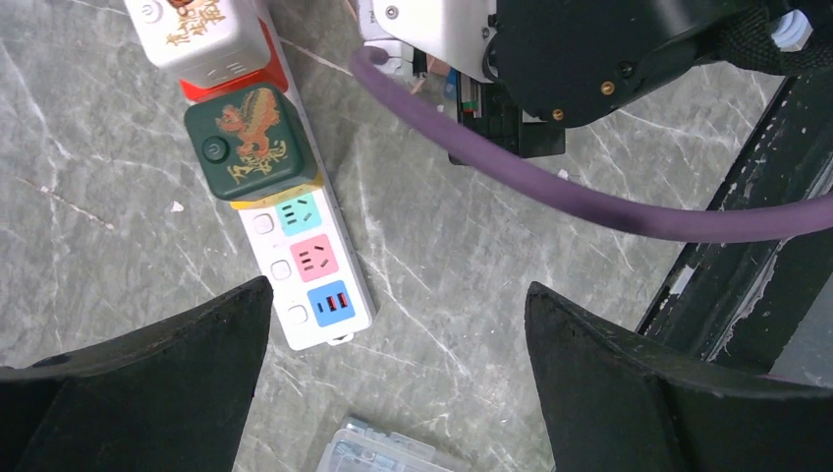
### Check: the green cube adapter at (250,144) lies to the left of the end effector? Return a boolean.
true

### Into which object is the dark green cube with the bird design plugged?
The white power strip

### Question for the scene: gripper goes 8 inches ahead in its facing direction — is the green cube adapter at (250,144) still beyond it? Return a boolean.
false

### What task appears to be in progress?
A gripper appears to be plugging adapters into, or removing them from, a power strip.

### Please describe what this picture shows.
From above, a white power strip with coloured sockets and cube-shaped plugs lies on a grey marble-patterned surface, with black gripper jaws at the lower edges and a purple cable crossing the upper right.

### How big is the sideways gap from the hand to the white power strip at (305,265), and which way?
left by 3.5 inches

### Project the fingertip-to-white power strip at (305,265) vector onto the approach axis: how long is it?
5.1 inches

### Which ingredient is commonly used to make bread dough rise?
Yeast

